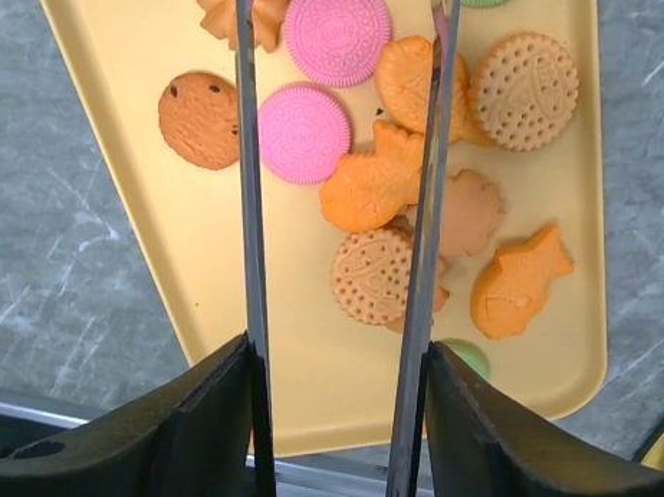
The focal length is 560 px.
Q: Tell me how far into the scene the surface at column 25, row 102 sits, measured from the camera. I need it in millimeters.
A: 275
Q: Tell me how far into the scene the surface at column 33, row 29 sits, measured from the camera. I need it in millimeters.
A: 261
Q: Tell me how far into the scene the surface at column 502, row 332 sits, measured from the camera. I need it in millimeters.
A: 279
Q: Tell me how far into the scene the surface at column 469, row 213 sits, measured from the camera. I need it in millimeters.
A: 259
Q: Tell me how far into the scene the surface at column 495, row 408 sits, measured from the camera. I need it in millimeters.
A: 93
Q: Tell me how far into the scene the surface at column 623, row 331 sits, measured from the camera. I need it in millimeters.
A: 293
